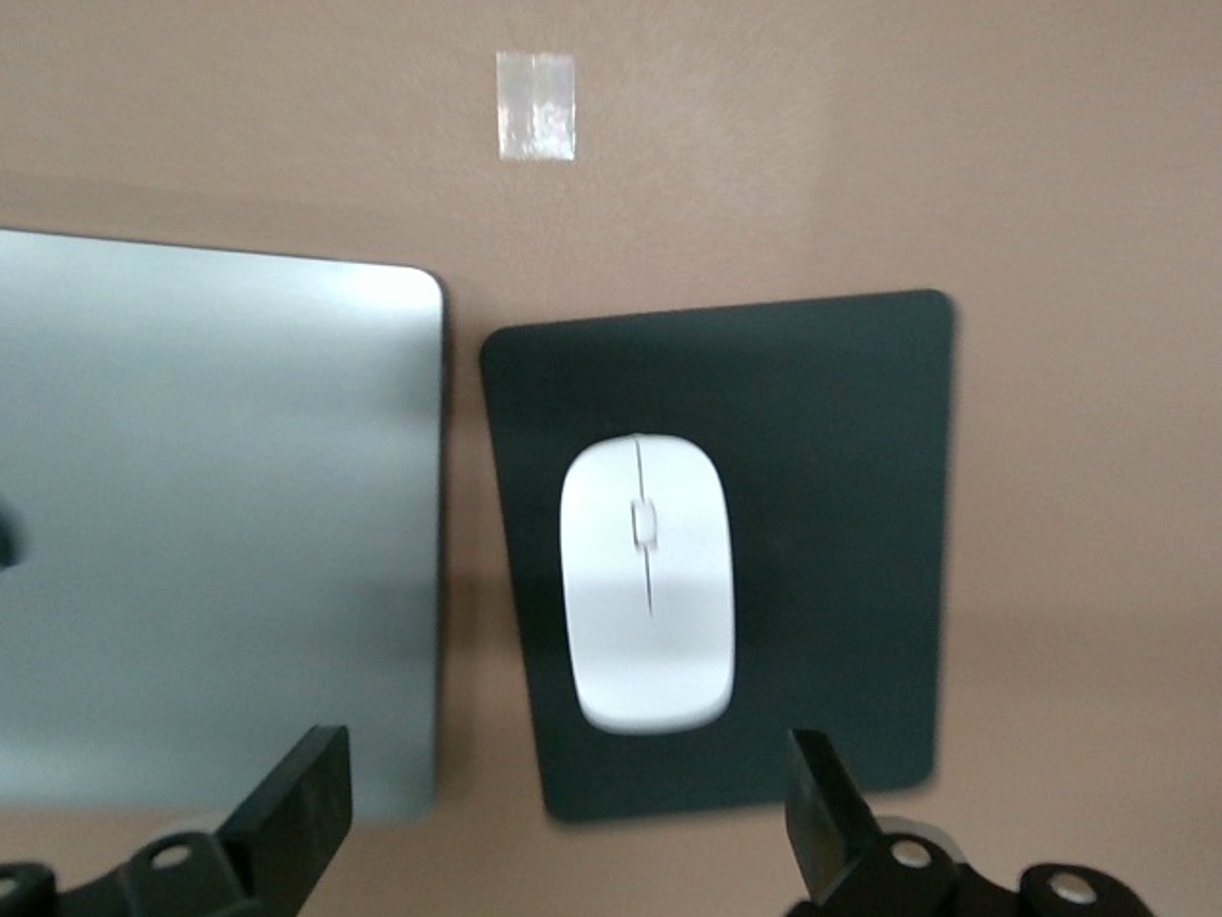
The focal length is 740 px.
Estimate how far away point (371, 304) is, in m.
0.24
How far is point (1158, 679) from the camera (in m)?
0.30
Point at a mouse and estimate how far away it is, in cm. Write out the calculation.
Pixel: (646, 564)
Opposite edges: (564, 589), (732, 577)
Size in the image = sqrt((732 - 564)^2 + (589 - 577)^2) = 168 px
Actual size ≈ 6.2 cm
Depth = focal length * actual size / size in the image = 740 * 6.2 / 168 = 27.3 cm
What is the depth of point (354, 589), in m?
0.26
